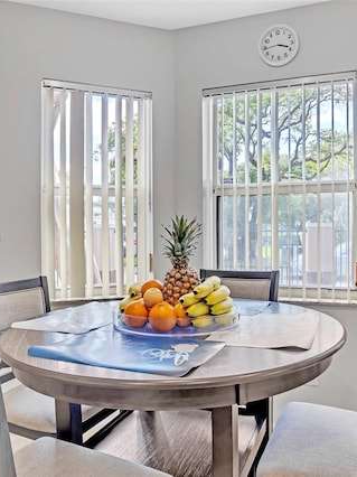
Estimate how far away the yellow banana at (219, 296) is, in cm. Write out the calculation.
Edge pixels: (207, 304), (228, 288)
Real size: about 9.5 cm
Size in pixels = sqrt((228 - 207)^2 + (304 - 288)^2) = 26 px
Focal length: about 410 px
Distance from the camera = focal length * real size / size in pixels = 410 * 9.5 / 26 = 149.8 cm
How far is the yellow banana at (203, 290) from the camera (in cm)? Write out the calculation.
Edge pixels: (195, 297), (213, 283)
Real size: about 8.3 cm
Size in pixels = sqrt((213 - 195)^2 + (297 - 283)^2) = 23 px
Distance from the camera = focal length * real size / size in pixels = 410 * 8.3 / 23 = 148.0 cm
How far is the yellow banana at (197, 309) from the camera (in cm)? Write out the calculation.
Edge pixels: (186, 313), (209, 306)
Real size: about 8.3 cm
Size in pixels = sqrt((209 - 186)^2 + (313 - 306)^2) = 24 px
Distance from the camera = focal length * real size / size in pixels = 410 * 8.3 / 24 = 141.8 cm
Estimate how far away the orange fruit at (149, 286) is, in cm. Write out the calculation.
Edge pixels: (140, 290), (161, 284)
Real size: about 8.6 cm
Size in pixels = sqrt((161 - 140)^2 + (290 - 284)^2) = 22 px
Distance from the camera = focal length * real size / size in pixels = 410 * 8.6 / 22 = 160.3 cm
